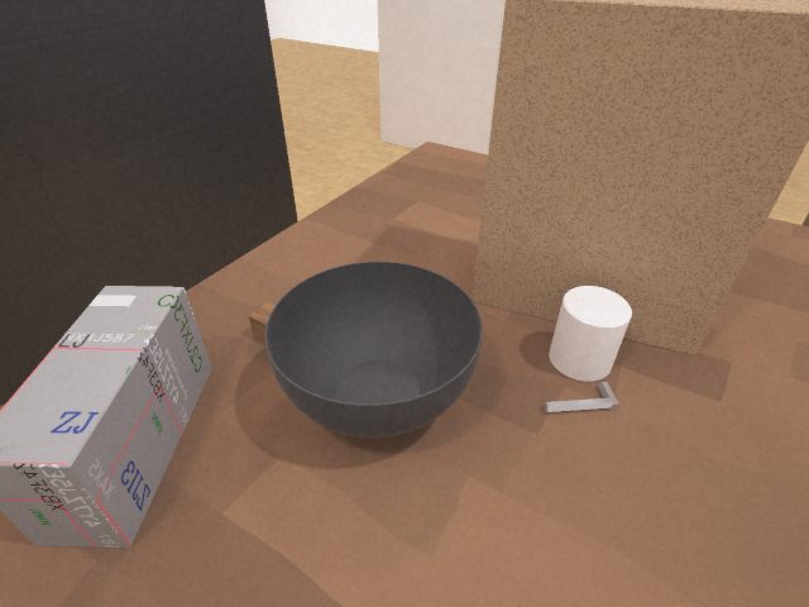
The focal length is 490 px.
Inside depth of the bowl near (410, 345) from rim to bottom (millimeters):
63
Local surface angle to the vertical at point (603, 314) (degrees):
90
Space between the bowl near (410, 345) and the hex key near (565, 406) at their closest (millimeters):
60
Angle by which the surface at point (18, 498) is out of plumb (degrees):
0
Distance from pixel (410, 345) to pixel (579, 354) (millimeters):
118
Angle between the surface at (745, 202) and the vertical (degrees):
0
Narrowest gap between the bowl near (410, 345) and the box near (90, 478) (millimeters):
57
